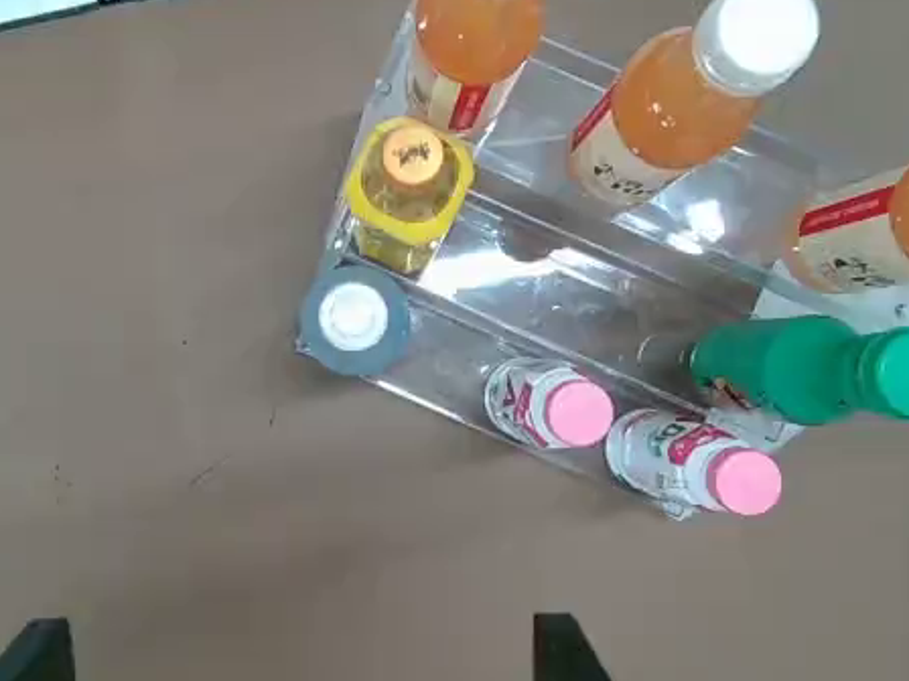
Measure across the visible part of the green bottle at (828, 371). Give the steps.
True span ≈ 5.8 cm
Endpoints: (828, 317), (828, 420)
Apparent span = 420 − 317 = 103 px
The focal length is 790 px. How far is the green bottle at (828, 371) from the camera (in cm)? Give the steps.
Distance from the camera = focal length × true span / apparent span = 790 × 5.8 / 103 = 44.5 cm
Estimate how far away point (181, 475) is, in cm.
67.9
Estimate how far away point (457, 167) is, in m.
0.407
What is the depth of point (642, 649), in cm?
66.3
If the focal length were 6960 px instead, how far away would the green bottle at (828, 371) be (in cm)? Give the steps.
Distance from the camera = focal length × true span / apparent span = 6960 × 5.8 / 103 = 391.9 cm
